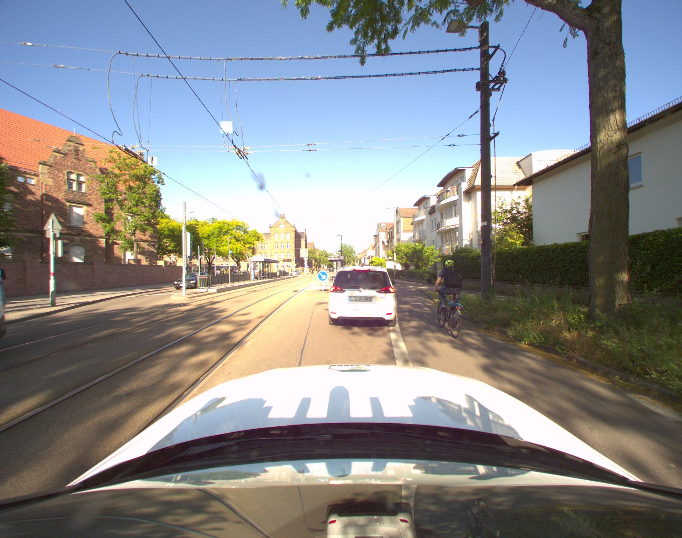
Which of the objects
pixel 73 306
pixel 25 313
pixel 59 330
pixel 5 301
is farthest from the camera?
pixel 73 306

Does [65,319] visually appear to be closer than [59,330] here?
No

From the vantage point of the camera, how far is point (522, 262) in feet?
36.1

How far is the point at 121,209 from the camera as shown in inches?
1211

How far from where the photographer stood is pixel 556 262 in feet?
30.8

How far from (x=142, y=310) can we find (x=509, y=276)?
52.8 ft

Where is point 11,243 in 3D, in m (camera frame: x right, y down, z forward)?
(-21.22, -1.51, 16.20)

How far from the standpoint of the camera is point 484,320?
22.3 feet

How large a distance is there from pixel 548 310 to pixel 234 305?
438 inches

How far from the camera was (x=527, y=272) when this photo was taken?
10.9 m

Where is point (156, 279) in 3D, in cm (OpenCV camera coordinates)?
(-2112, 128, 2844)

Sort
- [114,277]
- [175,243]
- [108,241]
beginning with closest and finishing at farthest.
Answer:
1. [114,277]
2. [108,241]
3. [175,243]

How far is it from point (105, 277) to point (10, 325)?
2075 cm

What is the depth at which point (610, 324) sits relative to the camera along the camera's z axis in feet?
13.9

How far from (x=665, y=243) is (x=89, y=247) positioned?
47.0 m

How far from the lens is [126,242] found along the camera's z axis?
31078mm

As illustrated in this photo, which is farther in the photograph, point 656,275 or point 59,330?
point 59,330

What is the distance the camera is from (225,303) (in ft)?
39.5

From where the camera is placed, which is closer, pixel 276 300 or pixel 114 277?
pixel 276 300

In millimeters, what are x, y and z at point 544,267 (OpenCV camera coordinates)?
(7704, -23, 9885)

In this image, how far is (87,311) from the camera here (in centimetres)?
1045

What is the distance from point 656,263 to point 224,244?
56508mm

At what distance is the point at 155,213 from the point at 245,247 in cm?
2759
